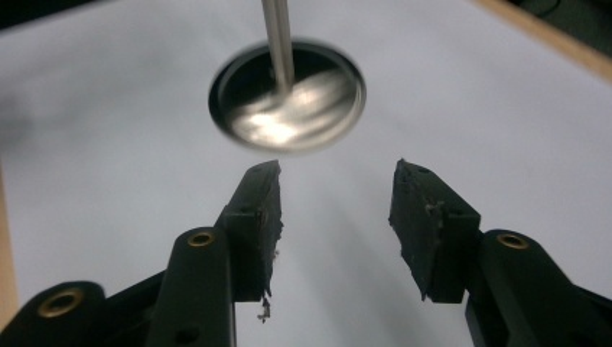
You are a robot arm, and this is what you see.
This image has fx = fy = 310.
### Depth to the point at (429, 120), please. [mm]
~275 mm.

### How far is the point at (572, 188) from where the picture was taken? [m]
~0.235 m.

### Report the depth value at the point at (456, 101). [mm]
~284 mm.

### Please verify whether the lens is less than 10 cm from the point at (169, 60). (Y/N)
N.

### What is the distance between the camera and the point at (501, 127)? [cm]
~26.8 cm.

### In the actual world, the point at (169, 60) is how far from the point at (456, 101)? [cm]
~29.1 cm.

